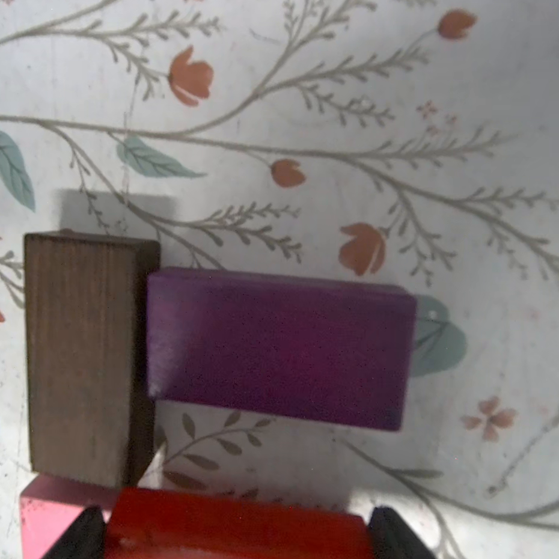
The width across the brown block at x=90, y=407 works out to 3.0cm.
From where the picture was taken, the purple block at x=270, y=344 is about 9.0cm away.
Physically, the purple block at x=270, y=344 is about 5.8cm in length.
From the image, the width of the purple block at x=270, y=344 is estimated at 2.9cm.
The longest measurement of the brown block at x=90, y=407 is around 6.0cm.
